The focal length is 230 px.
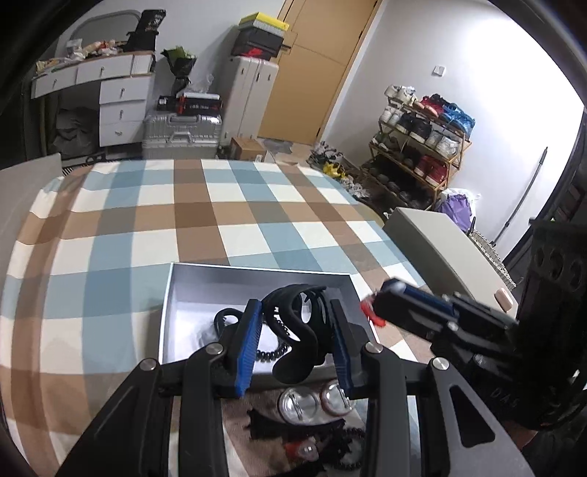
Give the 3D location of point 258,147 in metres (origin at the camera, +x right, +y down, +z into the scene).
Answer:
(-0.226, -0.656, 1.320)

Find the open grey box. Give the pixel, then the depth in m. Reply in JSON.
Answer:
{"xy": [190, 293], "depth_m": 0.208}

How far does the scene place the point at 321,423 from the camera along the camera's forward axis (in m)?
0.169

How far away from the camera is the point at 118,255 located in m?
0.222

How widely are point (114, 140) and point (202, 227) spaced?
143.0 cm

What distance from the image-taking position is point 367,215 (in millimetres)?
514

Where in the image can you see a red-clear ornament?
(302,449)

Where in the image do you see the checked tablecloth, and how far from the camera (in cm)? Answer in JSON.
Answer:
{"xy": [183, 220], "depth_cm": 30.4}

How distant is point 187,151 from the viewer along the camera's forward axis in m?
1.118

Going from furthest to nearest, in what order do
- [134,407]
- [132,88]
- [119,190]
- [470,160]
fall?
1. [470,160]
2. [132,88]
3. [119,190]
4. [134,407]

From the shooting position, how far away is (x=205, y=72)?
4.208ft

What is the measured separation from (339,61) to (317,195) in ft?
6.953

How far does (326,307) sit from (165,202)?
1.063ft

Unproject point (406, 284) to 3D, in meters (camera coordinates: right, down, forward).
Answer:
(0.073, 0.022, 0.134)

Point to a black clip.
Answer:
(225,319)

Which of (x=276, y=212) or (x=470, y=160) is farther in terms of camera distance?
(x=470, y=160)

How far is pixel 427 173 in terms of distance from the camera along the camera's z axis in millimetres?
1196

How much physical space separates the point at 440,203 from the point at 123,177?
1.556 meters

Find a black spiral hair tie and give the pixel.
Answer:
[269, 354]

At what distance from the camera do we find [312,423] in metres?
0.167

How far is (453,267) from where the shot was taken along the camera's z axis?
1.259 feet

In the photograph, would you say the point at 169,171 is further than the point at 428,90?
No
